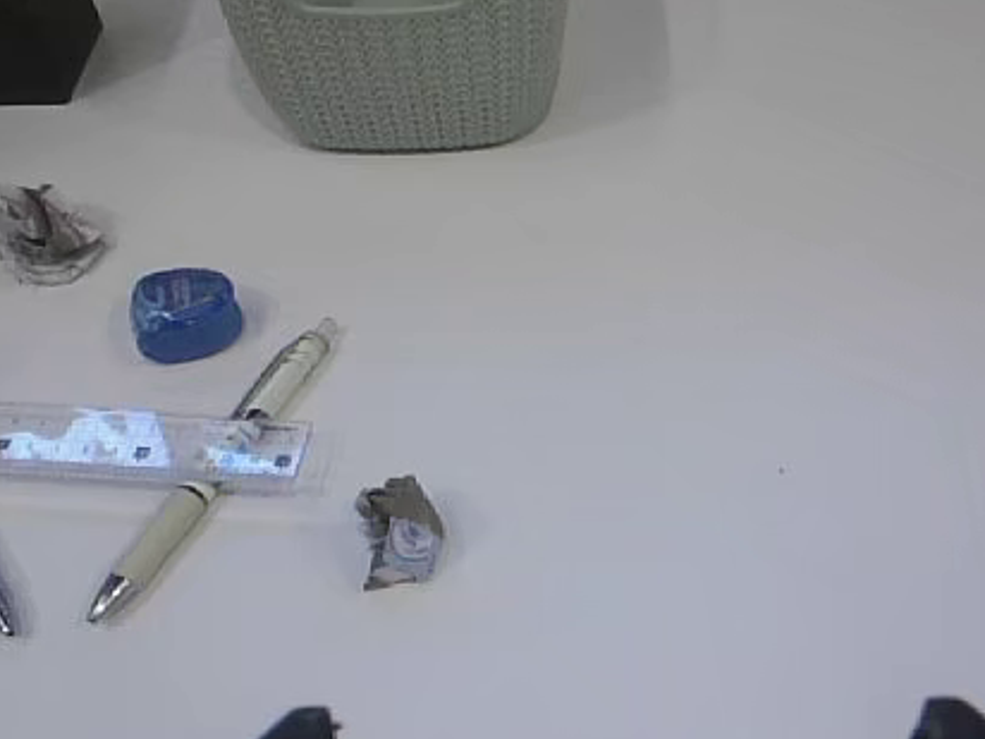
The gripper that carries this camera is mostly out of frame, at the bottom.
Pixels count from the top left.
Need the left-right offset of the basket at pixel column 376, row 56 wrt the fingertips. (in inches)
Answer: left 3.6 inches
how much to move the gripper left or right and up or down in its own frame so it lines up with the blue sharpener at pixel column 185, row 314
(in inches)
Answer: left 6.2 inches, down 2.0 inches
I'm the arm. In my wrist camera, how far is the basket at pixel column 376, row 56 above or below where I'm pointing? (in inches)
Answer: up 1.4 inches
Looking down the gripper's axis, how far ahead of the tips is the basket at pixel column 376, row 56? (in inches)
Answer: 16.8 inches
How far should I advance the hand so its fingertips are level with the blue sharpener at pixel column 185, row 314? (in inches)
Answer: 13.5 inches
